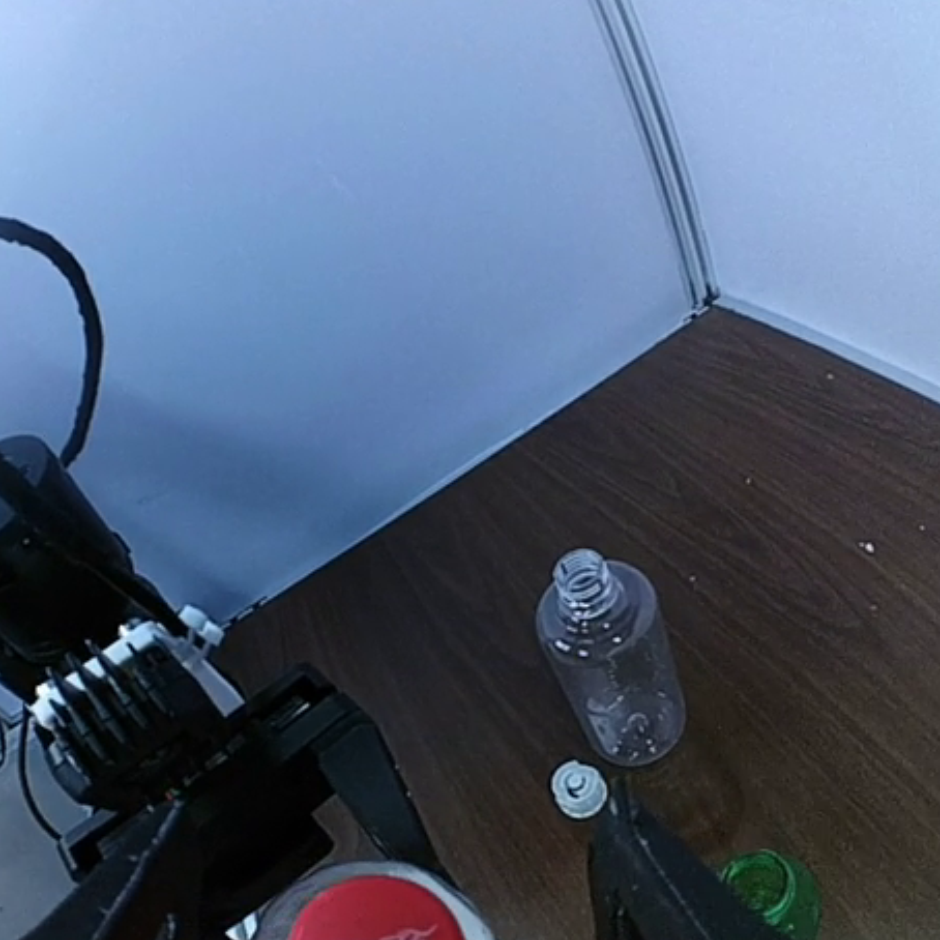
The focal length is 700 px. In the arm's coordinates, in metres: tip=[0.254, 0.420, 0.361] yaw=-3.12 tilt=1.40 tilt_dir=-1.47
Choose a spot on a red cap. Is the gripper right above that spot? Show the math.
Red cap: at (375, 932)
Spot straight below the gripper: (440, 881)
Error right in the image ≈ -0.010 m
Error up in the image ≈ -0.009 m
Image right, in the arm's axes = (cos(yaw), sin(yaw)) = (cos(-3.12), sin(-3.12)) = (-1.000, -0.022)
Image up, in the arm's axes = (-sin(yaw), cos(yaw)) = (0.022, -1.000)
Move = error right × image right + error up × image up = -0.010 × (-1.000, -0.022) + (-0.009) × (0.022, -1.000) = (0.010, 0.009) m
Target = tip + move = (0.254, 0.420) + (0.010, 0.009) = (0.264, 0.429) m
Distance to move = √(0.010² + 0.009²) = 0.013 m
Lined up (within 0.02 m)? 0.013 < 0.02, so yes
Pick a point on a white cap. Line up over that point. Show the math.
White cap: at (578, 789)
Spot straight below the gripper: (440, 881)
Error right in the image ≈ -0.017 m (as if seen from straight overhead; perspective puts the point's pixel right of the landing spot)
Error up in the image ≈ 0.169 m
Image right, in the arm's axes = (cos(yaw), sin(yaw)) = (cos(-3.12), sin(-3.12)) = (-1.000, -0.022)
Image up, in the arm's axes = (-sin(yaw), cos(yaw)) = (0.022, -1.000)
Move = error right × image right + error up × image up = -0.017 × (-1.000, -0.022) + 0.169 × (0.022, -1.000) = (0.021, -0.169) m
Target = tip + move = (0.254, 0.420) + (0.021, -0.169) = (0.275, 0.251) m
Distance to move = √(0.021² + (-0.169)²) = 0.170 m
Already lined up (within 0.02 m)? 0.170 ≥ 0.02, so no
